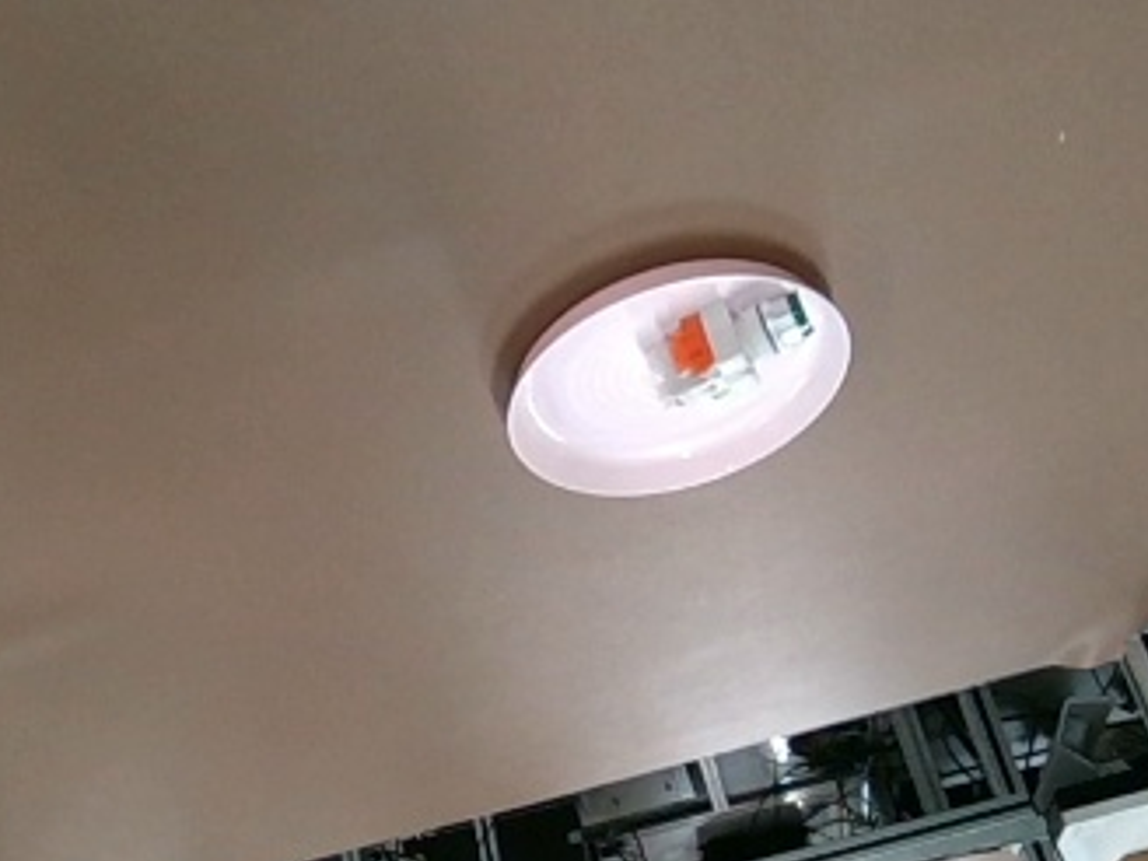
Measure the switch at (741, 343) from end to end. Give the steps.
Real size ≈ 8.0 cm
Endpoints: (656, 374), (810, 318)
Size in pixels = √((810 - 656)² + (374 - 318)²) = 164 px
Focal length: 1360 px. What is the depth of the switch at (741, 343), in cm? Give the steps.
Distance from the camera = focal length · real size / size in pixels = 1360 · 8.0 / 164 = 66.3 cm
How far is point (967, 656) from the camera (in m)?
1.151
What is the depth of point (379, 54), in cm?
50.1
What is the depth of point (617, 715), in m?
1.113
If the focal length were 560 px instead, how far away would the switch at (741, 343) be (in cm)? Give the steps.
Distance from the camera = focal length · real size / size in pixels = 560 · 8.0 / 164 = 27.3 cm
